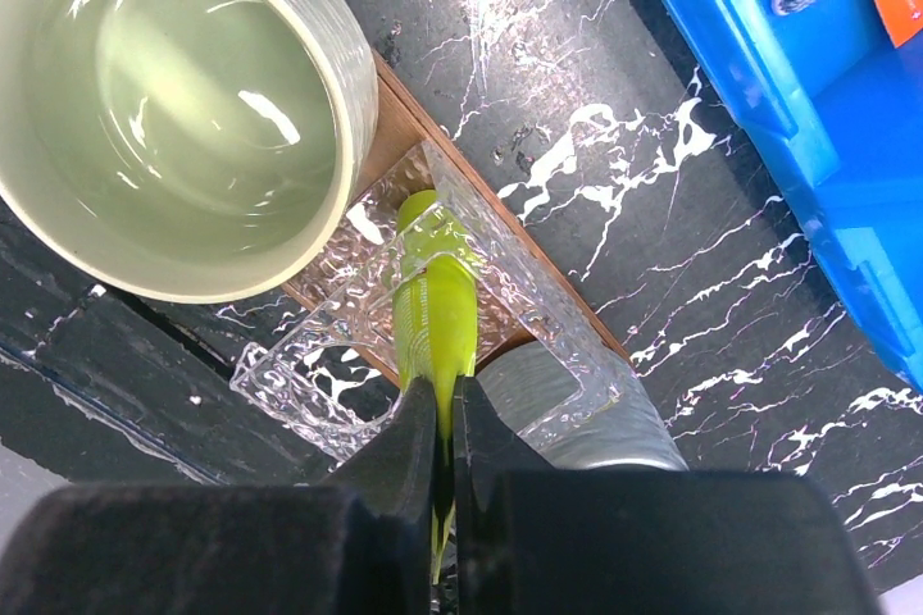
How should I move, left or right, to get my gripper in line with the brown tray at 405,109?
=> left
How far must the jaws travel forward to reach the level of the lime-green toothpaste tube at 433,306 (centimetres)?
=> 2.0 cm
How far does the TCP still need to travel forward to reach the level of the brown tray at 405,109 (centimetres)?
=> 12.3 cm
How far left or right of the fingertips is the lime-green toothpaste tube at 433,306 (centimetres)?
=> right: 0.2 cm
